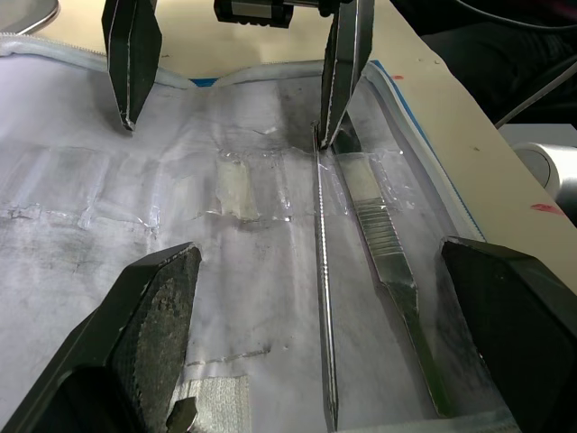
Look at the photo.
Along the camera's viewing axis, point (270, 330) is nine centimetres out.
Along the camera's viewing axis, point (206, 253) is ten centimetres out.
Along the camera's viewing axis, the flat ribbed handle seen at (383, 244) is eleven centimetres out.
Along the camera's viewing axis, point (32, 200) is ten centimetres out.
